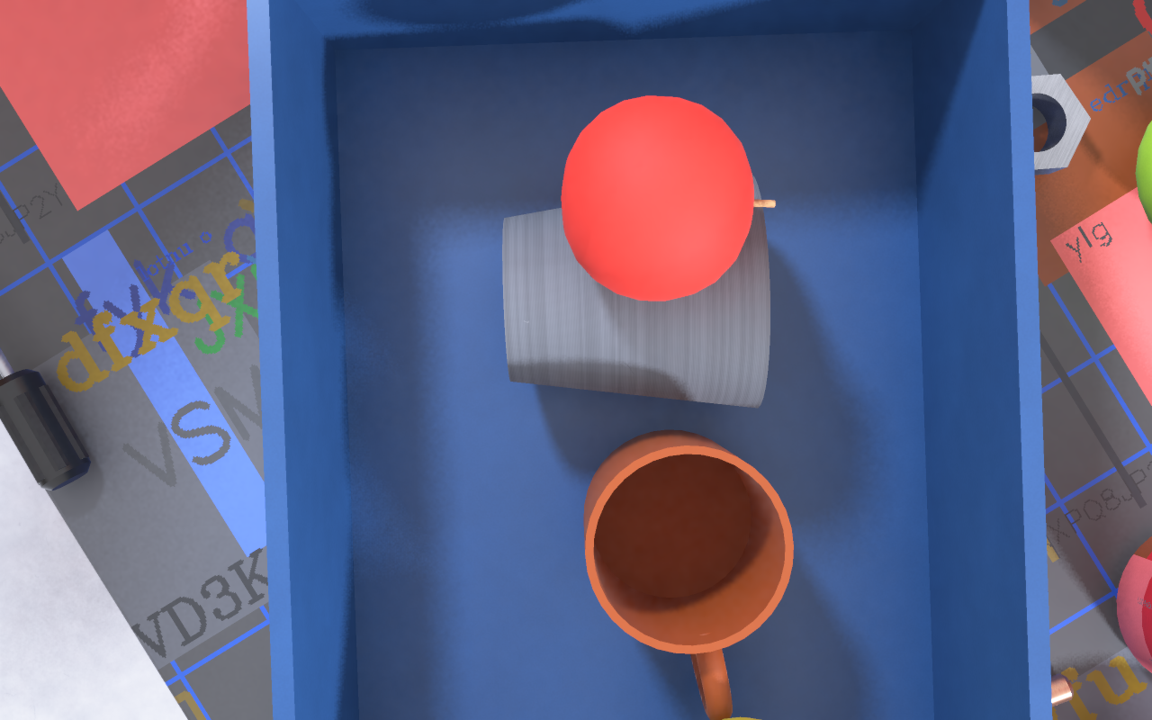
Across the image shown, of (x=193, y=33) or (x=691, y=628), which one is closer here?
(x=691, y=628)

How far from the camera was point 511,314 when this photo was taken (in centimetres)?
46.0

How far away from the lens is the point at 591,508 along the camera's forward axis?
45.9 cm

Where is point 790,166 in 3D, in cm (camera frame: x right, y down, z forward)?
(9.1, -8.3, 53.6)

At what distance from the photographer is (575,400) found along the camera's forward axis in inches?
21.14

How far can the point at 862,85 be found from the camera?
0.536 m

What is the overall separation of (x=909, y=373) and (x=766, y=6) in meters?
0.165

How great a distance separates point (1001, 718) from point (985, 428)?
0.103 m

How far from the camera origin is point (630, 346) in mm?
459

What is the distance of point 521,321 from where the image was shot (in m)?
0.460

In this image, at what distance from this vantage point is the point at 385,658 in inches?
21.17

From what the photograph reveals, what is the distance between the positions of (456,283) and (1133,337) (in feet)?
0.953

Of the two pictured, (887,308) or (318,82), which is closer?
(318,82)

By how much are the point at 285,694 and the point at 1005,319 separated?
27.4 cm

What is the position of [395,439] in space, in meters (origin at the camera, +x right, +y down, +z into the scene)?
(-0.077, 0.034, 0.537)

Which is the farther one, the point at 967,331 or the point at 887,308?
the point at 887,308

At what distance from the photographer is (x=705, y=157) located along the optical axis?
0.393m
